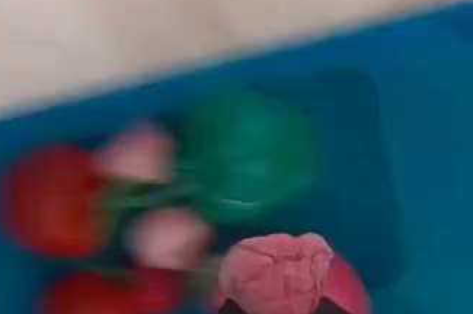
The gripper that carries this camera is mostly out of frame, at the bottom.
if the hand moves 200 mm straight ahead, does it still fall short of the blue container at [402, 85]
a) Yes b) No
b
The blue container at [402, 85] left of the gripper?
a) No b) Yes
a
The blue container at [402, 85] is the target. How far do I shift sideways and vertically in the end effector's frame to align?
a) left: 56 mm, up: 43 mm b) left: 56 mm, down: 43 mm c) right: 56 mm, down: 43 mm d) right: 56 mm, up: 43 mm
d
